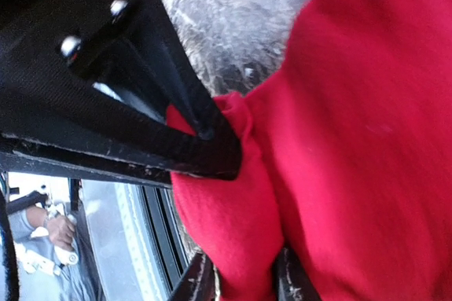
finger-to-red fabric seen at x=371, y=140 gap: 2 inches
